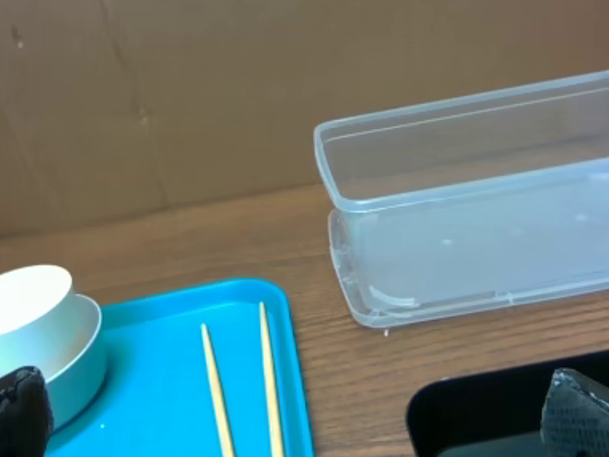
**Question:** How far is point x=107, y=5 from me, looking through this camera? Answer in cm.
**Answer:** 52.2 centimeters.

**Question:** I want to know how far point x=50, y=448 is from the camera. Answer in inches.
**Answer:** 13.1 inches.

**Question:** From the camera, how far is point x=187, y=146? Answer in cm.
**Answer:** 60.4 centimeters.

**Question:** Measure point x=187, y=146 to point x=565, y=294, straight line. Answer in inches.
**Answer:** 16.6 inches.

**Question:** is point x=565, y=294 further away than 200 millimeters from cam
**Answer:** Yes.

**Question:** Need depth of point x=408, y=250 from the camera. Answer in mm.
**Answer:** 363 millimeters.

